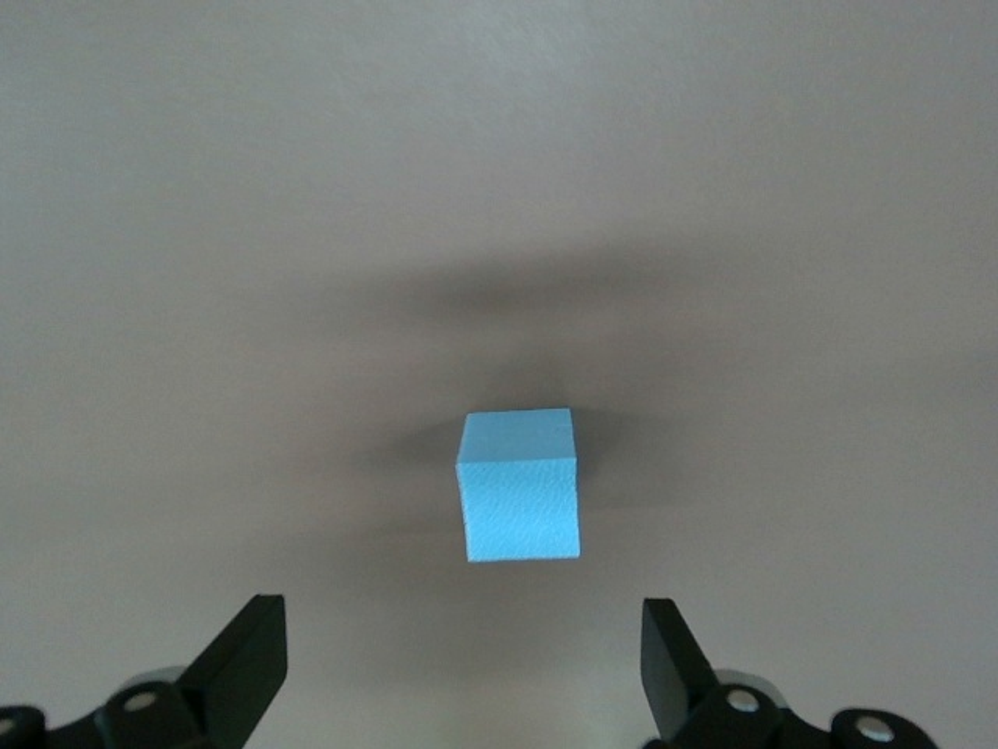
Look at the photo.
how far left-right is the sky-blue block relative to the hand
In meters, please. Number only. Count right as positive. Answer: 0.017
What's the along-axis gap between the gripper tips and the sky-blue block (meters)? Number only. Answer: 0.134
